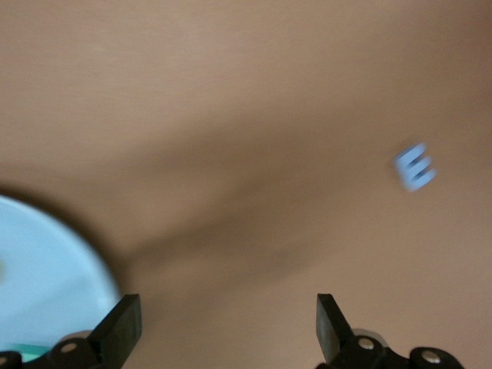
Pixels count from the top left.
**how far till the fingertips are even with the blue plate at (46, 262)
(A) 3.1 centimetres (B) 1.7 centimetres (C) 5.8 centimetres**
(C) 5.8 centimetres

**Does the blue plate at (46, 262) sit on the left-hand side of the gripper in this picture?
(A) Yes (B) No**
(A) Yes

